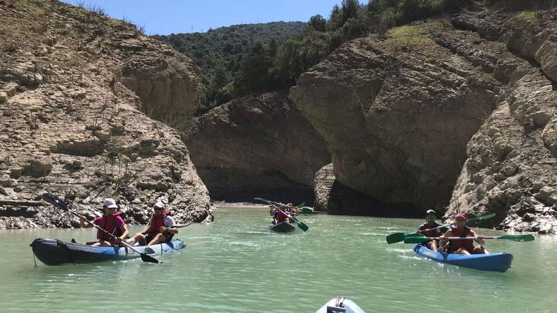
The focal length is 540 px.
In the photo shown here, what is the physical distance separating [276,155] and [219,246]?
31.5m

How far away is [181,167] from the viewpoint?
20.3m

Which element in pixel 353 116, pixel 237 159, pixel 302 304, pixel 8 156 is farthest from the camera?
pixel 237 159

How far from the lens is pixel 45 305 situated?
622 cm

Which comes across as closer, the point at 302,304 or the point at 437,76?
the point at 302,304

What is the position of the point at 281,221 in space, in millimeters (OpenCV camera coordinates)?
(95, 2182, 18000)

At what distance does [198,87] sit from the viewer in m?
27.7

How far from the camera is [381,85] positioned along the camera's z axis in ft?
95.3

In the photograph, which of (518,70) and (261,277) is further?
(518,70)

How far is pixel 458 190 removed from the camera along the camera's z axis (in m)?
22.3

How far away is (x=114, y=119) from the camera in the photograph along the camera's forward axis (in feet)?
63.5

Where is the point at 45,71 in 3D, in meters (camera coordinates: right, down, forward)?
(-8.62, -3.14, 19.92)

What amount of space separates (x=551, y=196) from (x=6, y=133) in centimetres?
1737

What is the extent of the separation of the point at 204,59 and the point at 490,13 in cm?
4825

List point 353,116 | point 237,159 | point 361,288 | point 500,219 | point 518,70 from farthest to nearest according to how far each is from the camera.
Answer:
point 237,159
point 353,116
point 518,70
point 500,219
point 361,288

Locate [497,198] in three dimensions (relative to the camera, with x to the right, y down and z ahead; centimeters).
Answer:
(775, 148, 1902)

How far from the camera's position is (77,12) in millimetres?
24250

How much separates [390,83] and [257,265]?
2067cm

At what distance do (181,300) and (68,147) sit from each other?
1243cm

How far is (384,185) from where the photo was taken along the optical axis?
32531 millimetres

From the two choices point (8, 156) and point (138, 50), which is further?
point (138, 50)

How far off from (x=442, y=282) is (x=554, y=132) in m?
12.6

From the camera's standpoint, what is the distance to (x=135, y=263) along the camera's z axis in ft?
32.7
